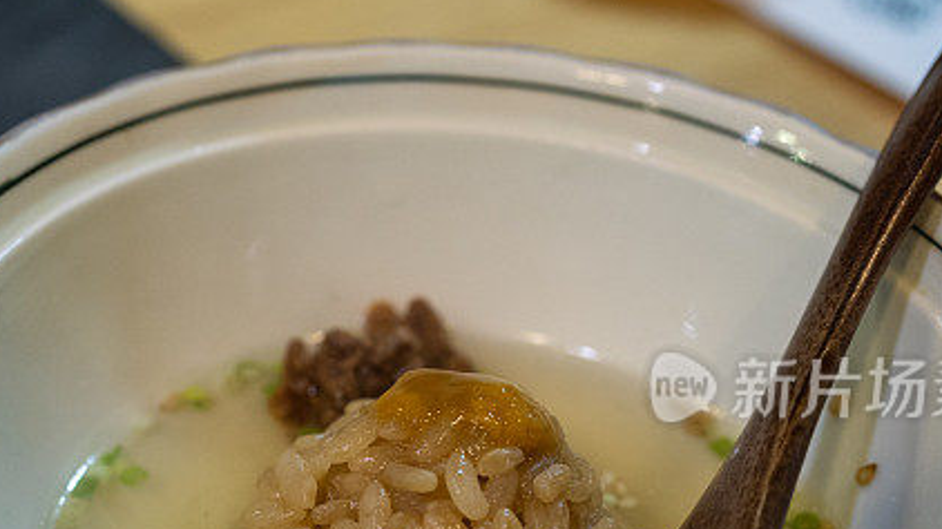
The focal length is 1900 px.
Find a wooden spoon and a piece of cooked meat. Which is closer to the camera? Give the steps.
Wooden spoon: at (764, 467), depth ≈ 20.2 cm
Piece of cooked meat: at (360, 362), depth ≈ 24.1 cm
Compare the depths: 20.2 < 24.1
Closer: wooden spoon
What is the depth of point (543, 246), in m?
0.250
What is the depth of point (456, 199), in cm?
24.8
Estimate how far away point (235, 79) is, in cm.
23.4
